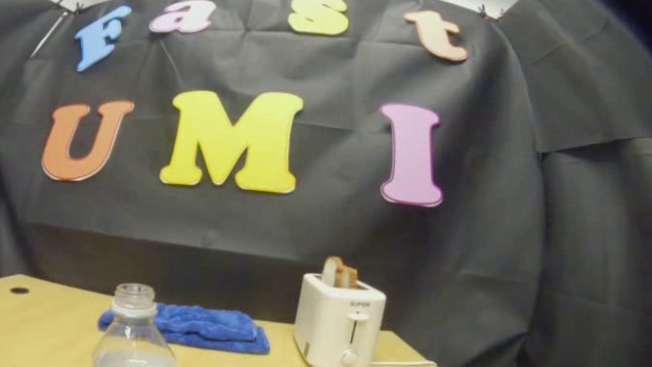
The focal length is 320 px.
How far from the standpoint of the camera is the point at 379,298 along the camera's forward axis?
0.478m

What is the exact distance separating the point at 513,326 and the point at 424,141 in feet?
1.964

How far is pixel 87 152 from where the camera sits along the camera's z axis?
762 mm

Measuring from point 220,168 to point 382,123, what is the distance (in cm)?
43.2

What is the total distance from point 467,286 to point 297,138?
1.955ft

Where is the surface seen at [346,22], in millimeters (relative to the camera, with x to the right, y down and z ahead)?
(107, -624, 941)

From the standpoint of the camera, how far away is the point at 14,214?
2.216 feet

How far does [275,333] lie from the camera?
0.613 m

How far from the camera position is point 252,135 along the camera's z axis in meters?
0.788

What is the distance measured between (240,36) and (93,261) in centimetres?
90.8

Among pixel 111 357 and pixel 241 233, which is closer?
pixel 111 357

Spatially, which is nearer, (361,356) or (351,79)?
(361,356)

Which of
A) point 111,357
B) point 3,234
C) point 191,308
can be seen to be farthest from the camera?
point 3,234

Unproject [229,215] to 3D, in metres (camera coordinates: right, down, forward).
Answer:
(-0.231, 0.085, 0.725)

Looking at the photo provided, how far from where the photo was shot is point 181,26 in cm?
91.7

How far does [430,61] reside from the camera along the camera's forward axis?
87.8cm

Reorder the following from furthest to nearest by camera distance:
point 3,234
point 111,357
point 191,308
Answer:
point 3,234, point 191,308, point 111,357

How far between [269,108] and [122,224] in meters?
0.529

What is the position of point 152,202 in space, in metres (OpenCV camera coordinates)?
(-0.445, 0.039, 0.724)

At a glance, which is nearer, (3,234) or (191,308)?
(191,308)

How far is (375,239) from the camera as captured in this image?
72.6cm

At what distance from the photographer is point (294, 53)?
0.884 metres

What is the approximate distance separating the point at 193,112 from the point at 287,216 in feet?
1.399
